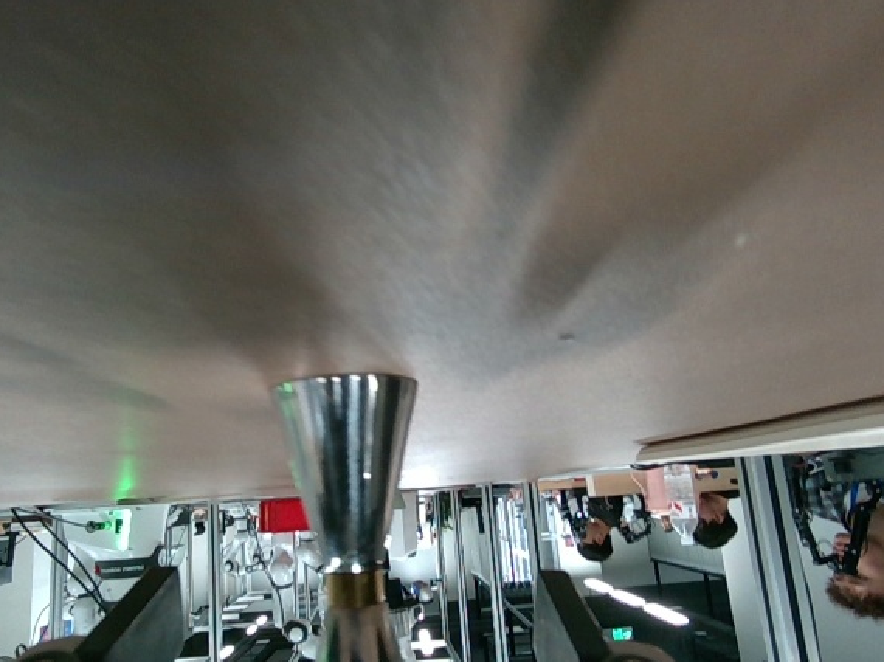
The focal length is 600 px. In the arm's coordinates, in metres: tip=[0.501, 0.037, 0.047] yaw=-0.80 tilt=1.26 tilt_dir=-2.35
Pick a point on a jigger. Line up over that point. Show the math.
Jigger: at (345, 420)
Going straight down, the gripper lands at: (342, 395)
Gap right in the image ~ 0.002 m
Gap up in the image ~ 0.025 m, after correcting for the viewing angle (in raw pixels, the point is below the landing spot)
Image right, in the arm's axes = (cos(yaw), sin(yaw)) = (cos(-0.80), sin(-0.80)) = (0.697, -0.717)
Image up, in the arm's axes = (-sin(yaw), cos(yaw)) = (0.717, 0.697)
Move = gap right * image right + gap up * image up = 0.002 * (0.697, -0.717) + 0.025 * (0.717, 0.697) = (0.019, 0.016) m
New position = tip + move = (0.501, 0.037) + (0.019, 0.016) = (0.520, 0.053) m
Length of the move = sqrt(0.019**2 + 0.016**2) = 0.025 m
Lined up to begin with (within 0.02 m)? 0.025 >= 0.02, so no
